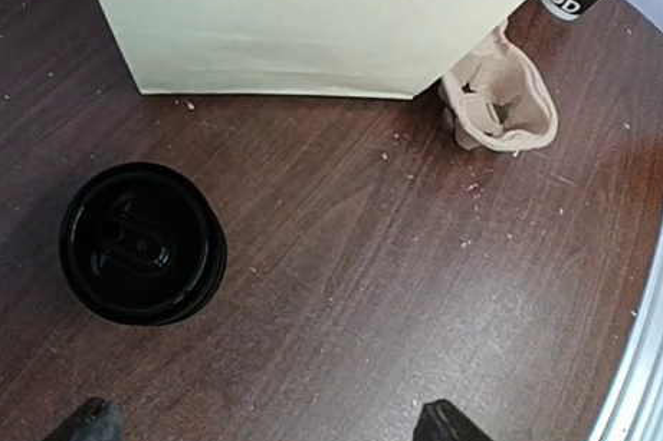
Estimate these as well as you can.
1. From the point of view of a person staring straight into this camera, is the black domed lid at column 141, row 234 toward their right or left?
Right.
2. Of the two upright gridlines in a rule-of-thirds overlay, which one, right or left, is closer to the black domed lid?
Left.
